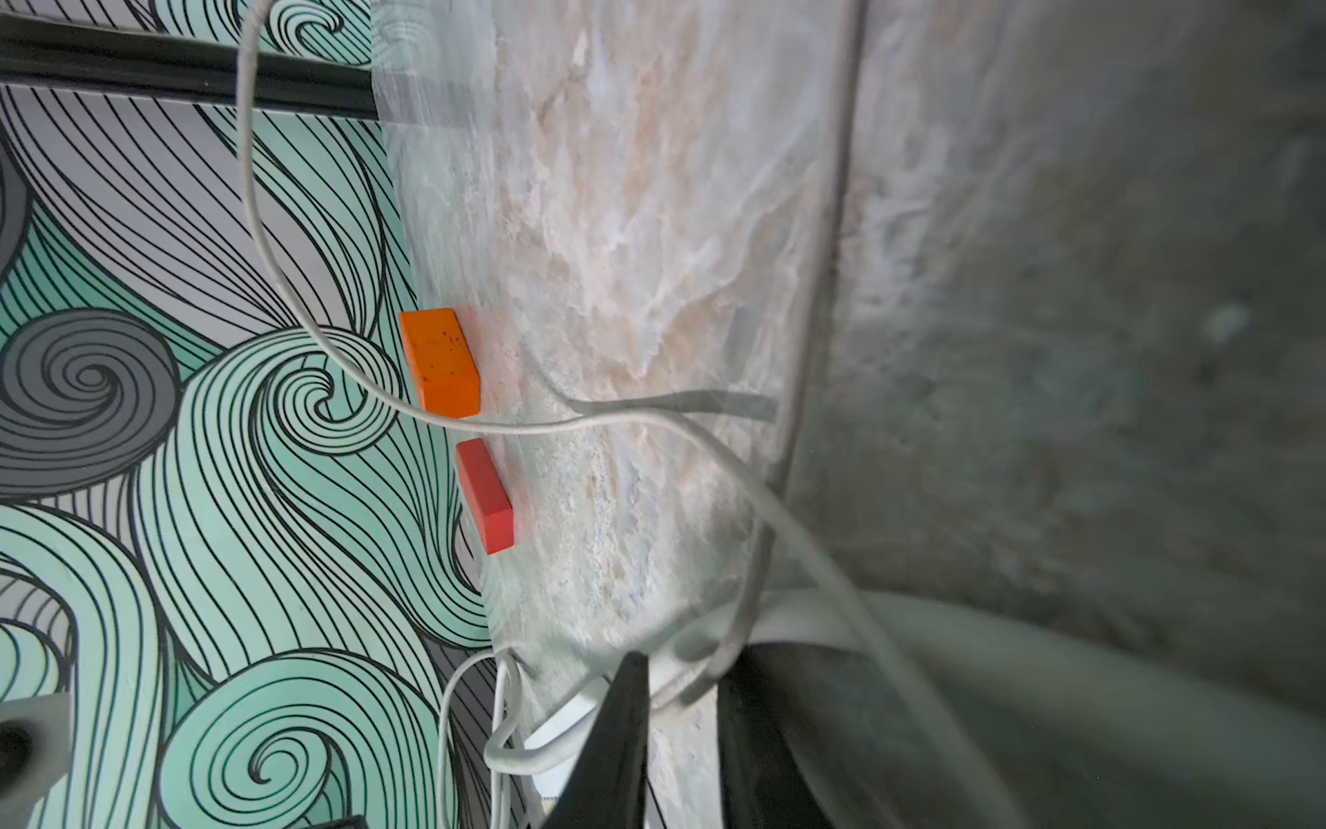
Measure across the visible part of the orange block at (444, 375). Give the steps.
Real size ≈ 6.4 cm
Edges: (424, 310), (458, 418)
Size in pixels = √((458 - 424)² + (418 - 310)²) = 113 px
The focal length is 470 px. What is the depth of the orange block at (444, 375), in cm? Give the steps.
Depth = focal length × real size / size in pixels = 470 × 6.4 / 113 = 26.6 cm
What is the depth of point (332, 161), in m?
0.444
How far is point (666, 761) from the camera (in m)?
0.128
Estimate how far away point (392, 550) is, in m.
0.460
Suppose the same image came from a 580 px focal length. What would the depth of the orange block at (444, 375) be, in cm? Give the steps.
Depth = focal length × real size / size in pixels = 580 × 6.4 / 113 = 32.8 cm
